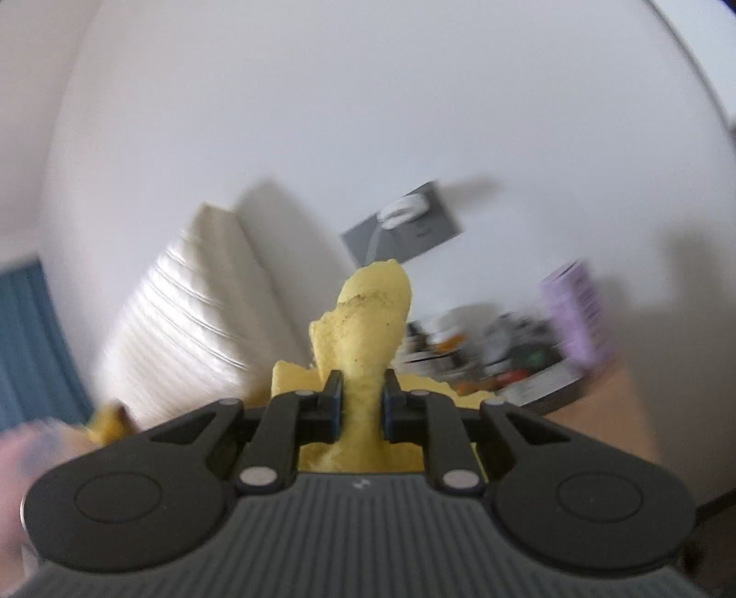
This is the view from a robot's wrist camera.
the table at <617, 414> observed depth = 9.0 inches
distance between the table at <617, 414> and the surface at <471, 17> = 20.0 inches
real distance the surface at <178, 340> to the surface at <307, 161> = 19.2 inches
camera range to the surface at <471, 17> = 13.2 inches
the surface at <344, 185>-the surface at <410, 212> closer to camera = the surface at <410, 212>
